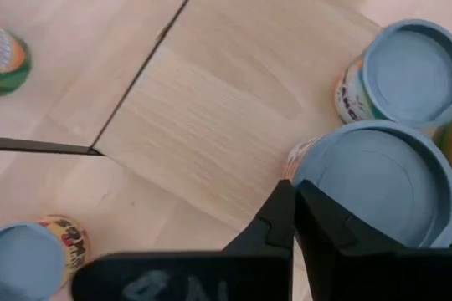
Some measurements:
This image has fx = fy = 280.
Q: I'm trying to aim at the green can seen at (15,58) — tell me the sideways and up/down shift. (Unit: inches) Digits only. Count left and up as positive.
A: [+8.6, +1.9]
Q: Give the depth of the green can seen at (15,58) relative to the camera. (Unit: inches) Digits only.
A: 8.8
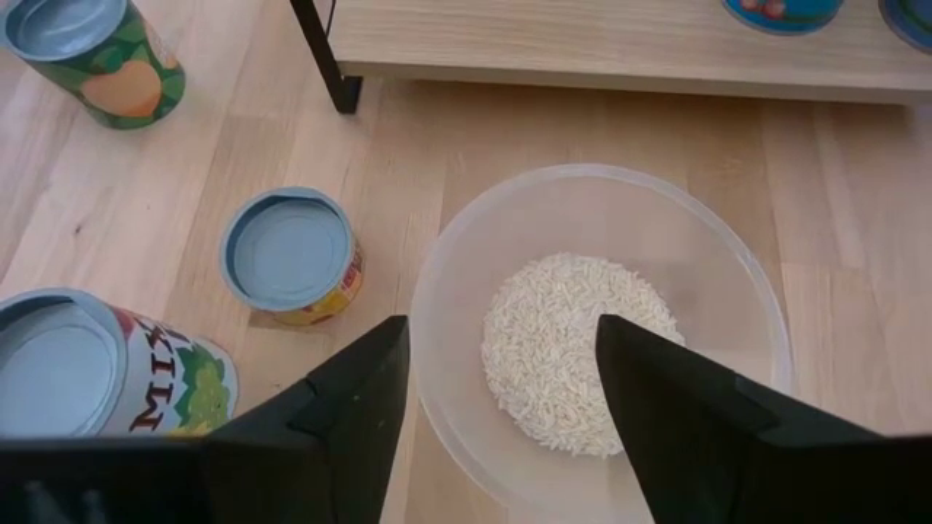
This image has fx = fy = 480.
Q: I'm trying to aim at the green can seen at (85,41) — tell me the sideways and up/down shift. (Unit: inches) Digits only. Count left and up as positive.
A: [+8.2, +3.0]
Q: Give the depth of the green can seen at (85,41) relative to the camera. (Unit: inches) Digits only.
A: 9.6
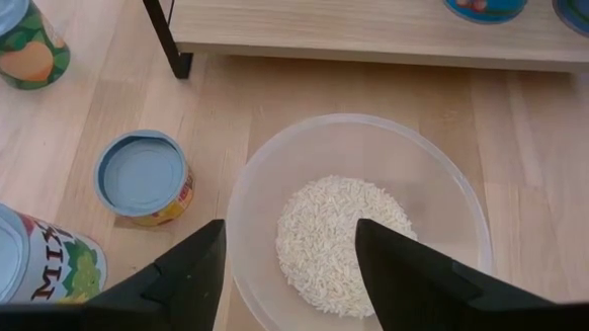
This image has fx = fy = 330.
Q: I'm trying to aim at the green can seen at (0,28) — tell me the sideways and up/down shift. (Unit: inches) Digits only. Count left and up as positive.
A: [+8.1, +3.0]
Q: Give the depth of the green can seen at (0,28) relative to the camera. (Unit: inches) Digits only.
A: 9.6
